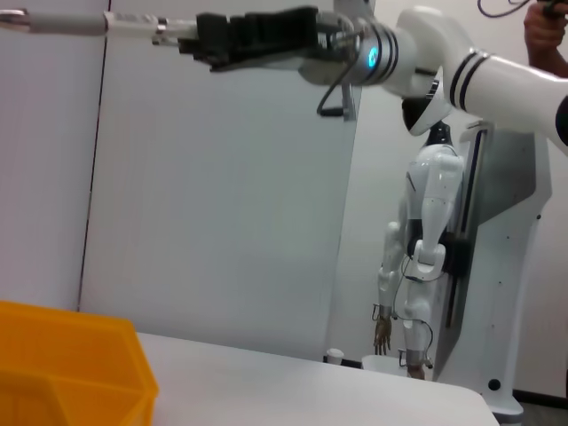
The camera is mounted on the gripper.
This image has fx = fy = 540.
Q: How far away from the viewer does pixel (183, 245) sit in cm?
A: 82.5 cm.
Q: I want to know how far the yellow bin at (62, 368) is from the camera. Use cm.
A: 48.7 cm.
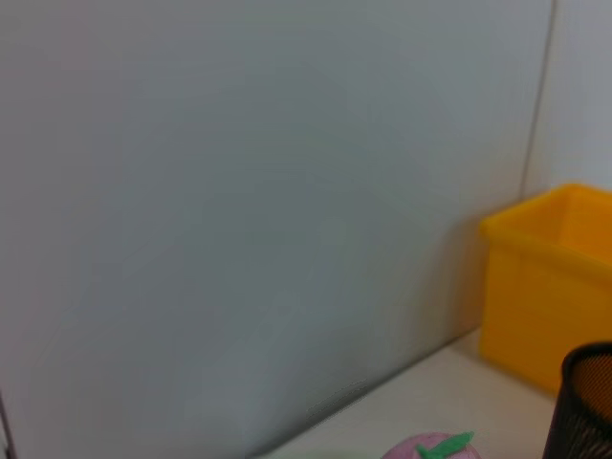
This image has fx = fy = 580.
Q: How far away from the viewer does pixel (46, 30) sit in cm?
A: 21.7 cm.
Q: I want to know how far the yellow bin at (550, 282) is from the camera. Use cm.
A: 39.3 cm.
